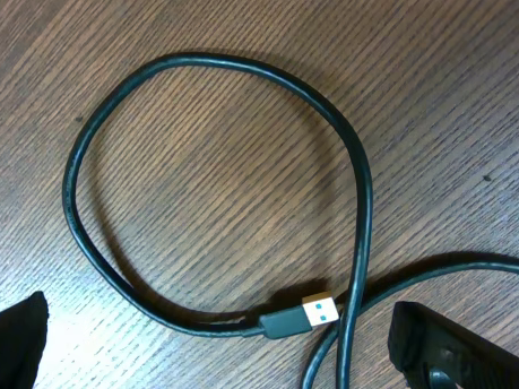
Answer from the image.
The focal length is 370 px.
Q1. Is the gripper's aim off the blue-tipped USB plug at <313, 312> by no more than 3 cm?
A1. nope

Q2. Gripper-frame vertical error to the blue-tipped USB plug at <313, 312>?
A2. down: 3.6 cm

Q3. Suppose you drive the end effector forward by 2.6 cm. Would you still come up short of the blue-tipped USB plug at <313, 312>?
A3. yep

